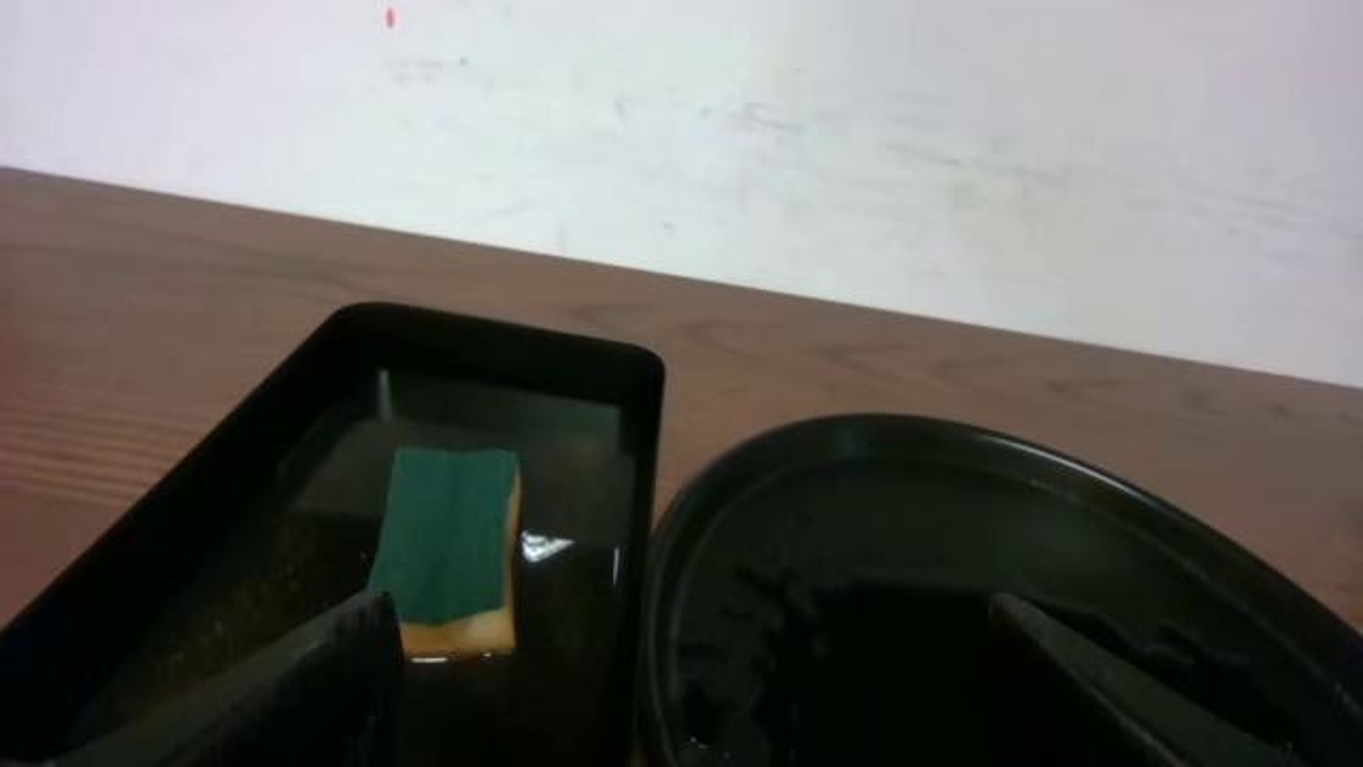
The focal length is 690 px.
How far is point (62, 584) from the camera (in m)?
0.222
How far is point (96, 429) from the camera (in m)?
0.331
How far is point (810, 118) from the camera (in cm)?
55.0
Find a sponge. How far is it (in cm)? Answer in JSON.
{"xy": [448, 540], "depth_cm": 27.8}
